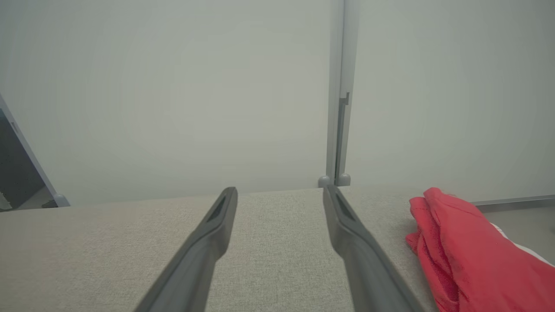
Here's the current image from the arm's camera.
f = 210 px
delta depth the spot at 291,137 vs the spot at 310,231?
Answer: Approx. 35.1 centimeters.
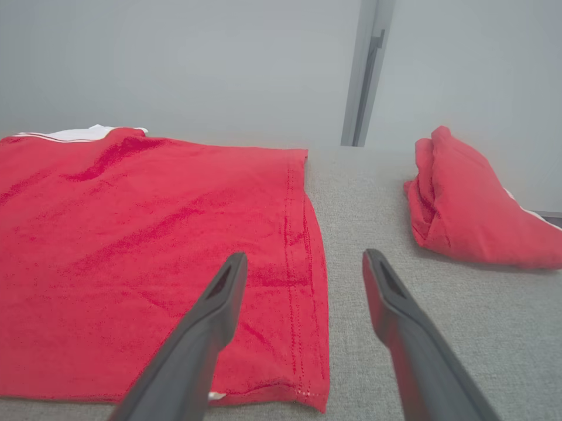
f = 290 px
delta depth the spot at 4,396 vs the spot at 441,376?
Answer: Approx. 9.2 centimeters.
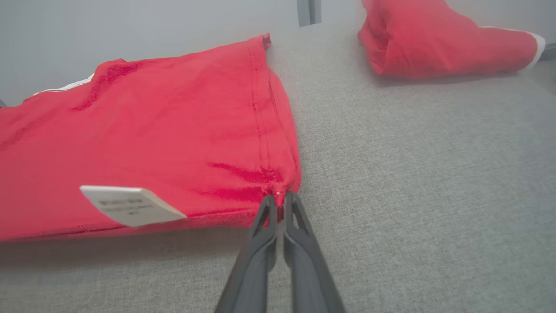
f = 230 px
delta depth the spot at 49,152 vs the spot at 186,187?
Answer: Approx. 6.0 centimeters.
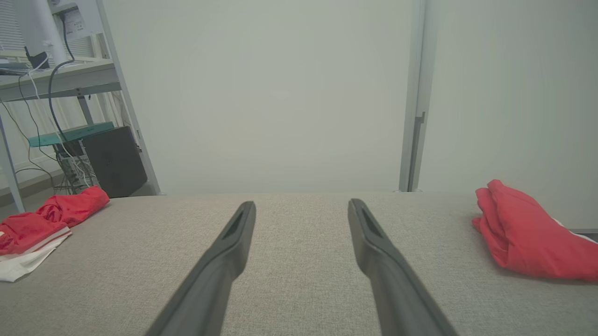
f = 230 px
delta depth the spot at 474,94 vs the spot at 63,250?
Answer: Approx. 27.2 centimeters.
